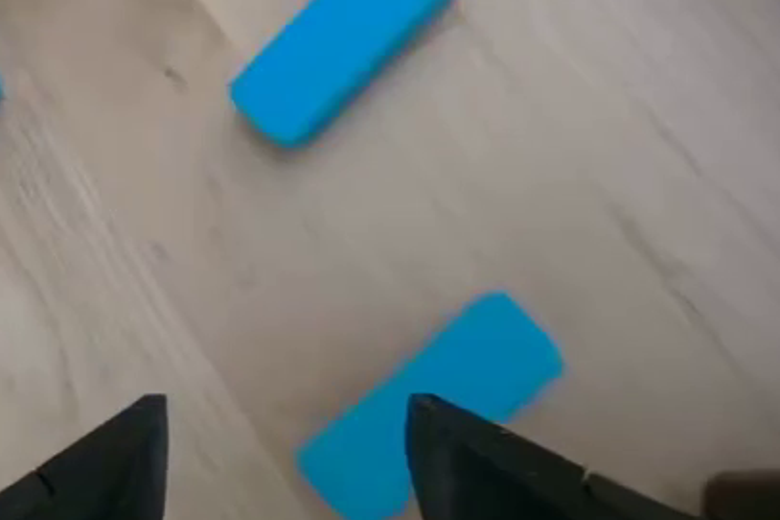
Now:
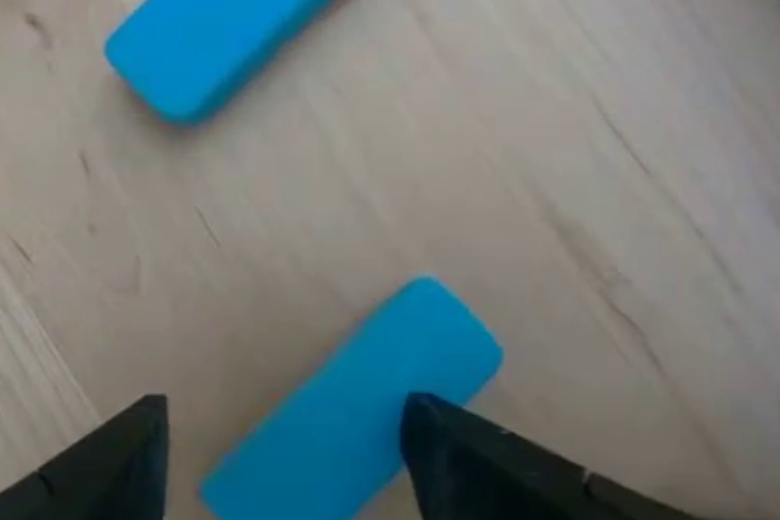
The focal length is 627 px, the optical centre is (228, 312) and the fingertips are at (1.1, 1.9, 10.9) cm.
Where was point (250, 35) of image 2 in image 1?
[342, 80]
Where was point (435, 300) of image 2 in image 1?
[502, 312]
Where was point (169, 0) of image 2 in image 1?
[278, 56]
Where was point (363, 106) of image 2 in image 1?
[437, 131]
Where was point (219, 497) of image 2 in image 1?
[313, 470]
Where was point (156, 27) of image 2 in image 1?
[268, 76]
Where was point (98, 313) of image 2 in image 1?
[223, 303]
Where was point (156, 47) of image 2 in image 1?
[270, 86]
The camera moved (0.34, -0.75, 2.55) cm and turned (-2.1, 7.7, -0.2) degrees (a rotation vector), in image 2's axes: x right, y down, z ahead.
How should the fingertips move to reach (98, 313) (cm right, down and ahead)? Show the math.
Same point in image 1: (223, 303)
Lens distortion: small
With the camera's turn undone = (223, 303) rotated by (2.1, -7.7, 0.2) degrees = (138, 280)
Parallax in x = 138 - 98 = 40 px
Pixels from centre = 138 - 228 = -90 px
Depth = (focal length * move right - pixels from centre * move ahead) / parallax = (627 * 0.34 - (-90) * 2.55) / 40 = (213.18 - (-229.5)) / 40 = 442.68 / 40 = 11.1 cm
Right of the camera = (x - centre x) * depth / focal length = (98 - 228) * 11.1 / 627 = -2.3 cm
Down from the camera = (y - centre y) * depth / focal length = (313 - 312) * 11.1 / 627 = 0.0 cm
Offset = (right, down, depth) - fingertips = (-2.3, 0.0, 11.1) - (1.1, 1.9, 10.9) = (-3.4, -1.9, 0.2) cm
If I closed now, would that point be between the fingertips? maybe
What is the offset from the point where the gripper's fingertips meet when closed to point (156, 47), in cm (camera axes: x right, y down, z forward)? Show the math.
Same point in image 1: (270, 86)
Lens distortion: small
With the camera's turn undone = (270, 86) rotated by (2.1, -7.7, 0.2) degrees = (186, 60)
Parallax in x = 186 - 156 = 30 px
Pixels from centre = 186 - 228 = -42 px
Depth = (focal length * move right - pixels from centre * move ahead) / parallax = (627 * 0.34 - (-42) * 2.55) / 30 = (213.18 - (-107.1)) / 30 = 320.28 / 30 = 10.7 cm
Right of the camera = (x - centre x) * depth / focal length = (156 - 228) * 10.7 / 627 = -1.2 cm
Down from the camera = (y - centre y) * depth / focal length = (47 - 312) * 10.7 / 627 = -4.5 cm
Offset = (right, down, depth) - fingertips = (-1.2, -4.5, 10.7) - (1.1, 1.9, 10.9) = (-2.3, -6.4, -0.2) cm
If I closed now, would that point be between the fingertips? no
